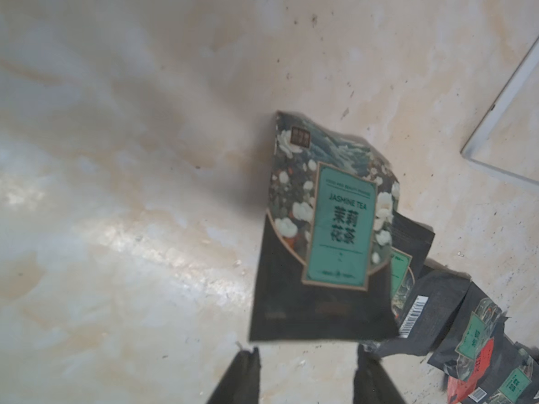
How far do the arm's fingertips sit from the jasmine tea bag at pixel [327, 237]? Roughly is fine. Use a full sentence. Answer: The gap between the jaw tips and the jasmine tea bag at pixel [327, 237] is about 4 cm.
